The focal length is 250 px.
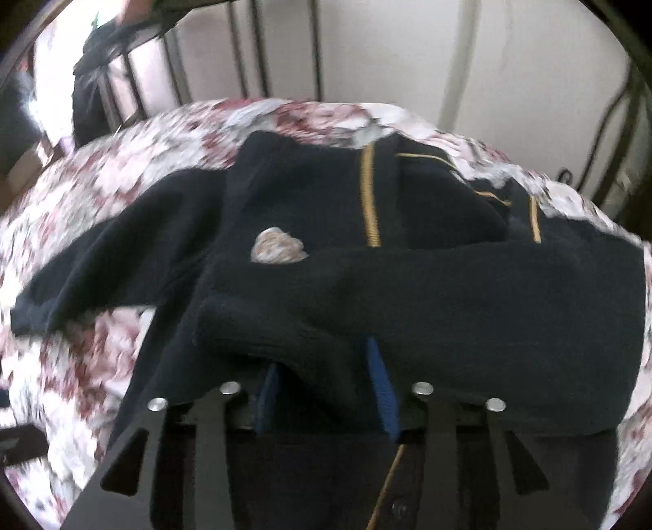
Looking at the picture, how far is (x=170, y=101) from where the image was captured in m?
0.64

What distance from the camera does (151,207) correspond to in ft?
0.53

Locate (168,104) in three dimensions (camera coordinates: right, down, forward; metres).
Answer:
(-0.624, -0.675, 0.656)

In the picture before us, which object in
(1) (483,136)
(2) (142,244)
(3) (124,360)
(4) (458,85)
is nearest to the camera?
(3) (124,360)

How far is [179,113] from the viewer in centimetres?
25.6

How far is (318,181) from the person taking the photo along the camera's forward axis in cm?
17.3

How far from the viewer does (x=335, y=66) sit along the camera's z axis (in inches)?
19.21

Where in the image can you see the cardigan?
(407,294)

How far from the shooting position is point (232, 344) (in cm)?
9.9

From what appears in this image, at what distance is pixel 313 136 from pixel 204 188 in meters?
0.12

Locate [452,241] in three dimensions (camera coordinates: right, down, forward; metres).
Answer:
(0.084, -0.024, 0.154)

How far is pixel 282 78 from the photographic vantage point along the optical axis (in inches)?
21.24

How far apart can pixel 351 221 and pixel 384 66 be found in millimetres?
590

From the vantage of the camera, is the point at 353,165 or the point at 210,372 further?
the point at 353,165

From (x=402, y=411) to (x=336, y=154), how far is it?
17.8 centimetres

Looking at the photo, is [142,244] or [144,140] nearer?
[142,244]

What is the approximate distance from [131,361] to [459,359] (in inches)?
8.03

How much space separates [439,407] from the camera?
6.6 centimetres
